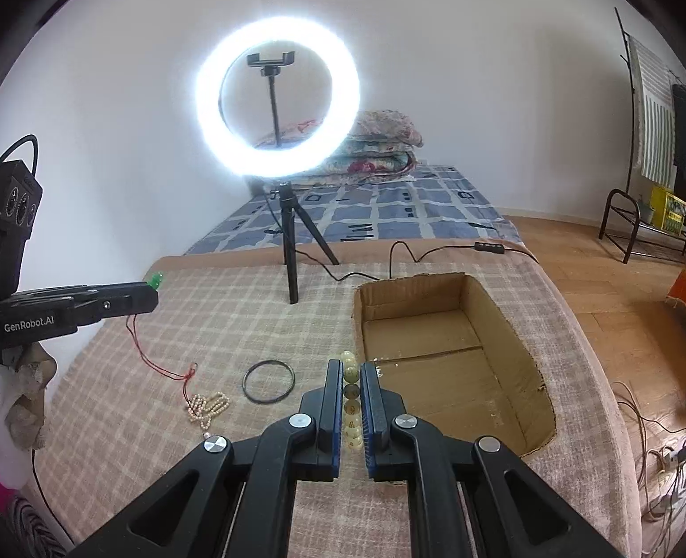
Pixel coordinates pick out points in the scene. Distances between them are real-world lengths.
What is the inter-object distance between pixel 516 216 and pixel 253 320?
5.663ft

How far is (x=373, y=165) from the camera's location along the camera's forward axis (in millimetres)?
1081

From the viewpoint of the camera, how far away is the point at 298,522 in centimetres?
17.2

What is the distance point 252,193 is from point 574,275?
1.585 m

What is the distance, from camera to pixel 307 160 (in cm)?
38.2

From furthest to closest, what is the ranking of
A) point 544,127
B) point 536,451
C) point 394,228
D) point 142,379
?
point 544,127 > point 394,228 > point 142,379 > point 536,451

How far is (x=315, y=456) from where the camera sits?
0.064 m

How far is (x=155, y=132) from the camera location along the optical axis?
594 mm

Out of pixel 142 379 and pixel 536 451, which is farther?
pixel 142 379

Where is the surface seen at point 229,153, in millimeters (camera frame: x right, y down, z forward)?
(-184, -205, 383)

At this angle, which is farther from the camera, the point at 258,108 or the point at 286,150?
the point at 258,108

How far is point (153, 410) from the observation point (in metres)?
0.282

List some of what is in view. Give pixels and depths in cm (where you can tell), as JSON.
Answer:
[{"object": "pendant", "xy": [155, 280], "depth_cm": 15.2}, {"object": "red cord", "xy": [142, 353]}, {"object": "small pearl strand", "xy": [206, 406]}, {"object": "cream bead bracelet", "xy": [352, 395]}, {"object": "dark bangle", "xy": [268, 382]}]

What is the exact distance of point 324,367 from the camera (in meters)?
0.331

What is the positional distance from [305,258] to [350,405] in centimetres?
48.6

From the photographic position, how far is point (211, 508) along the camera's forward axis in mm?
41

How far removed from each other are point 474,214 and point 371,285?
1.902 ft

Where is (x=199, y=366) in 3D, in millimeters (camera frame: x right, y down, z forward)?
(-214, 127, 350)
